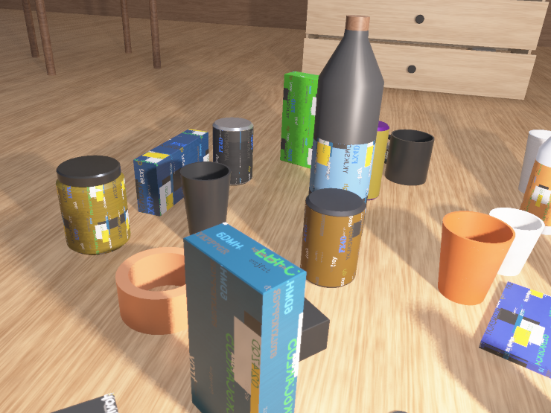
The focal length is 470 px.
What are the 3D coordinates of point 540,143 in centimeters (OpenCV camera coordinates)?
(47.2, -11.2, 83.4)

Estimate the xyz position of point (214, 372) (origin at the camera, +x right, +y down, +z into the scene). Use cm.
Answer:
(-5.0, 13.4, 37.7)

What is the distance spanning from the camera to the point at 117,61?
1.908 metres

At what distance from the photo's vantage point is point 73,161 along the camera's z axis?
0.631 metres

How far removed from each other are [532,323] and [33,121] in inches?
44.75

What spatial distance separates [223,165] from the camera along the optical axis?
648 mm

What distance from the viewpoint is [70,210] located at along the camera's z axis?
605 mm

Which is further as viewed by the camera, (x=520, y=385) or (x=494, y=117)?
(x=494, y=117)

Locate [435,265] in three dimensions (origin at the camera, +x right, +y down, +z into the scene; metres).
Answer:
(0.224, 0.082, 0.653)

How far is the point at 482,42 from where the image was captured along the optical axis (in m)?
1.528

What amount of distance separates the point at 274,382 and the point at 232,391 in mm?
42

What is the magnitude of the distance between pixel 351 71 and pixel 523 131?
2.891 feet

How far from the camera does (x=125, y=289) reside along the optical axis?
49.8 cm

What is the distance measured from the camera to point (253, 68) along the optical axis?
1.904m

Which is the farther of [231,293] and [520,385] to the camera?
[520,385]

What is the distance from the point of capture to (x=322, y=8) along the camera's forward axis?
1.592m

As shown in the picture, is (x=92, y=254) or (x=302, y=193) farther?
(x=302, y=193)

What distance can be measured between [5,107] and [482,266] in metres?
1.243

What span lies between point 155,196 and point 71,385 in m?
0.344

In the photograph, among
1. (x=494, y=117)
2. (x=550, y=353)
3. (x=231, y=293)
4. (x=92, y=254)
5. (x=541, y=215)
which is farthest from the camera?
(x=494, y=117)

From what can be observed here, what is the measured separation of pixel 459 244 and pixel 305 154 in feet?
1.510

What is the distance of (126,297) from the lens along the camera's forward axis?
496 millimetres

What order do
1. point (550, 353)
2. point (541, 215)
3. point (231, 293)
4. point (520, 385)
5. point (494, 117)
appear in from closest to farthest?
point (231, 293)
point (520, 385)
point (550, 353)
point (541, 215)
point (494, 117)
